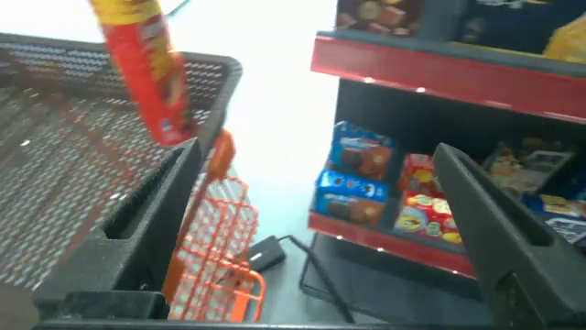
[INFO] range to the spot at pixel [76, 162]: 15.7 inches
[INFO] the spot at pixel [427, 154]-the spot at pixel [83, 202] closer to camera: the spot at pixel [83, 202]
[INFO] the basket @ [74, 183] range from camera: 14.9 inches
